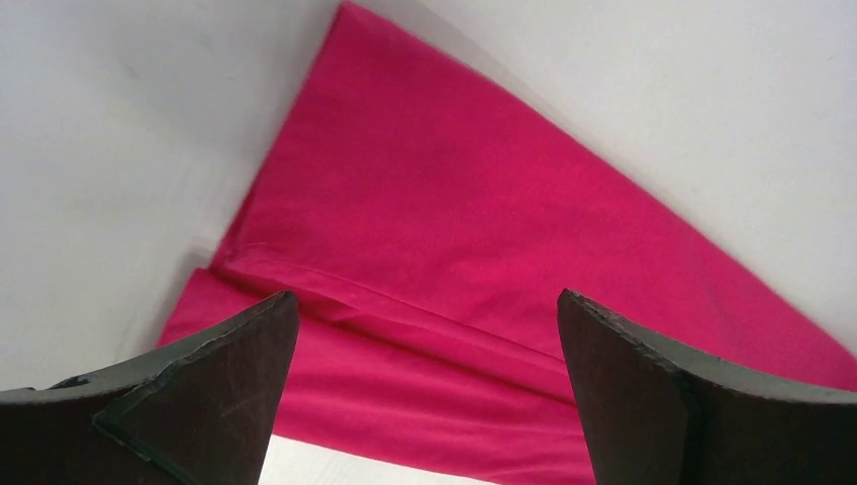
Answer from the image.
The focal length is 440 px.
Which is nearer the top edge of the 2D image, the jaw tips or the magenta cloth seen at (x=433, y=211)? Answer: The magenta cloth seen at (x=433, y=211) is nearer the top of the 2D image than the jaw tips.
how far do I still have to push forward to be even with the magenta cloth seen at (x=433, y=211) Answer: Roughly 2.7 inches ahead of the tips.
